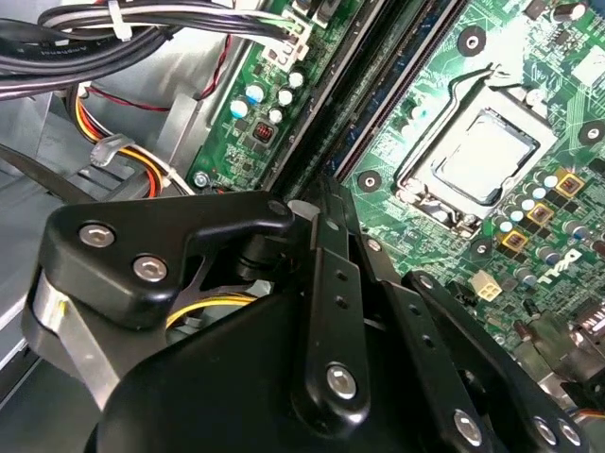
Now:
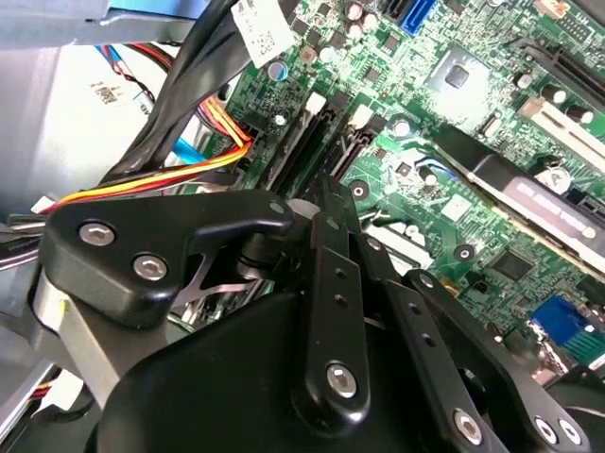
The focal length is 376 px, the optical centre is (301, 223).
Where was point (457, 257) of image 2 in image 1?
[583, 137]
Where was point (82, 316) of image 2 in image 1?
on the gripper
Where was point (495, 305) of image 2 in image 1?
out of view
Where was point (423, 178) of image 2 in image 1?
[563, 16]
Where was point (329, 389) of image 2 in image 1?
on the gripper
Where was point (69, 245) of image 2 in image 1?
on the gripper
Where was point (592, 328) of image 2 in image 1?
out of view
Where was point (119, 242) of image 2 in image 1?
on the gripper
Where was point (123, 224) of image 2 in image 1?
on the gripper
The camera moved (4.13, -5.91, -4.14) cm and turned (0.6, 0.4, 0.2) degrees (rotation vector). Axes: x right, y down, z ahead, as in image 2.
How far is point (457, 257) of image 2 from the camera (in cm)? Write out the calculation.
Match in image 1: (583, 137)
Lens distortion: small
Corrected for the turn = (583, 137) rotated by (-0.6, -0.4, -0.2) degrees = (578, 141)
Parallax in x = 578 − 457 = 121 px
Pixels from centre = 578 − 301 = 277 px
Depth = (focal length × move right − pixels from centre × move ahead) ÷ parallax = (376 × 4.13 − 277 × (-4.14)) ÷ 121 = (1552.88 − (-1146.78)) ÷ 121 = 2699.66 ÷ 121 = 22.3 cm
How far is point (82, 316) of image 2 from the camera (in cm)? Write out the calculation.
Match in image 1: it moves with the camera, so can't triangulate
Depth ≈ 7.0 cm
